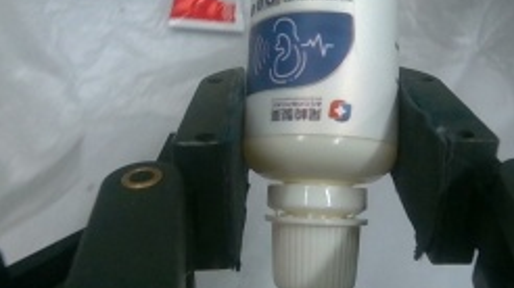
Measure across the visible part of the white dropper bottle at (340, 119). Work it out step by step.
Actual size ≈ 3.2 cm
Edge pixels: (247, 118), (396, 121)
Apparent size = √((396 − 247)² + (121 − 118)²) = 149 px
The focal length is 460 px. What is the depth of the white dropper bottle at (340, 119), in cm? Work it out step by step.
Distance from the camera = focal length × actual size / apparent size = 460 × 3.2 / 149 = 9.9 cm
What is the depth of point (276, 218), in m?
0.099
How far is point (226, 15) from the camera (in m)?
0.210
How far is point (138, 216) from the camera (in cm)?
6.6
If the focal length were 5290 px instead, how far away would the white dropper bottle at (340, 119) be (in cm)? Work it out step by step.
Distance from the camera = focal length × actual size / apparent size = 5290 × 3.2 / 149 = 113.6 cm
